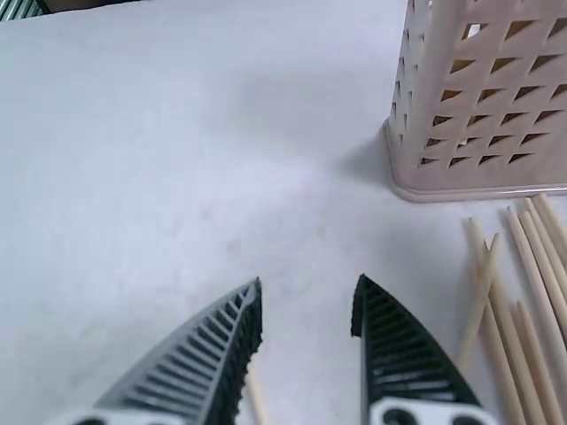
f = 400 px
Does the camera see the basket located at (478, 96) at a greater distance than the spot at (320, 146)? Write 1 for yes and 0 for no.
0
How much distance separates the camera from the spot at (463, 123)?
20.1cm
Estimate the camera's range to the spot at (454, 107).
19.4cm
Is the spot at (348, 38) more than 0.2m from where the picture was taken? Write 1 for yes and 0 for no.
1
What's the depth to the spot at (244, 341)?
10.7cm
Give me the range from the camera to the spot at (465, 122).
20.0cm
